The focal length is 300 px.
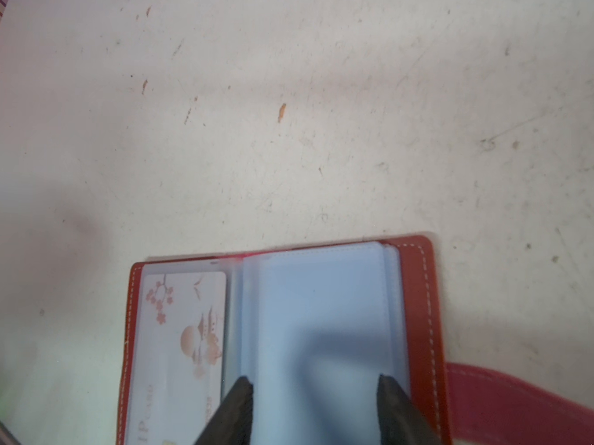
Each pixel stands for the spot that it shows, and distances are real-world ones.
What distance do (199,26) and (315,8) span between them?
86 millimetres

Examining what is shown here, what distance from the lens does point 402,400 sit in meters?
0.077

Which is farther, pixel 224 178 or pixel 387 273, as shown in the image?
pixel 224 178

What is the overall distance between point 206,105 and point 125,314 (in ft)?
0.388

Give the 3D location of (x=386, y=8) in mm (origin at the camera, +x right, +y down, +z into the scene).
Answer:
(42, -93, 136)

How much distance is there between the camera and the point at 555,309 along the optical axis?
0.286 feet

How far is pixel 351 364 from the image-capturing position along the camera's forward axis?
10.5 centimetres

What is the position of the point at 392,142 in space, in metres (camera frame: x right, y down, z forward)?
(0.040, -0.031, 0.122)

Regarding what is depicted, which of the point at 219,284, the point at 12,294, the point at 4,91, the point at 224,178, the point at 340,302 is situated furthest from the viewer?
the point at 4,91

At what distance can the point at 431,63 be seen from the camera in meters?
0.121

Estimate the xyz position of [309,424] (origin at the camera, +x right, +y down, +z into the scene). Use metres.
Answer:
(0.005, 0.070, 0.109)

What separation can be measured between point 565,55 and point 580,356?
9.4cm

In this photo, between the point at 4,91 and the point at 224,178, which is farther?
the point at 4,91

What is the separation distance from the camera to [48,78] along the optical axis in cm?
28.8

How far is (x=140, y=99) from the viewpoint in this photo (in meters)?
0.212

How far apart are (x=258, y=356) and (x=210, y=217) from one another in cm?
7.2

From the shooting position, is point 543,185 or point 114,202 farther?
point 114,202

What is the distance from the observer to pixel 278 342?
4.76 inches

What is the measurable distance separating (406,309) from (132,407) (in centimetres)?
13.8

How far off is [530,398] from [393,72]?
12.1 centimetres

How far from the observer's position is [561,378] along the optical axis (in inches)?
3.28

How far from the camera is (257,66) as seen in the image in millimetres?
166

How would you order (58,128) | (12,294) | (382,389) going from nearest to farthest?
(382,389)
(12,294)
(58,128)
